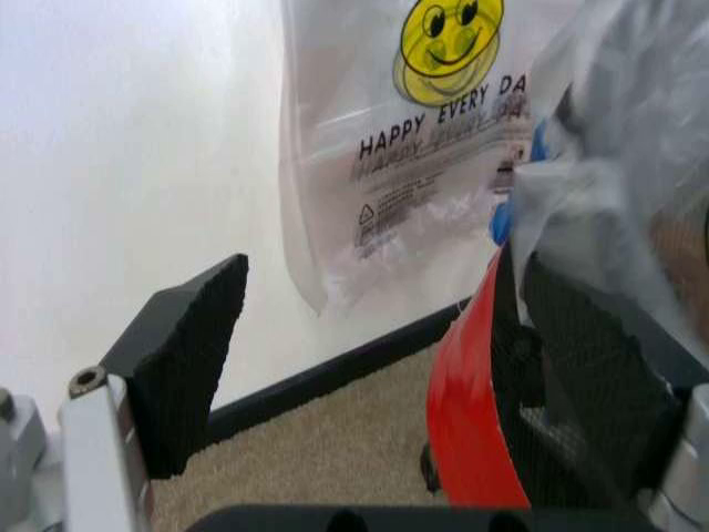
range to the spot at pixel 596,320 (millimeters): 91
the spot at pixel 490,75 → the spot at pixel 239,128 length (millimeters): 254
depth difference (the spot at pixel 399,435 farther than the spot at pixel 685,386) (millimeters): 453
distance from camera to the spot at pixel 644,462 (millimeters): 79
the spot at pixel 490,75 depth estimate (millimeters): 366
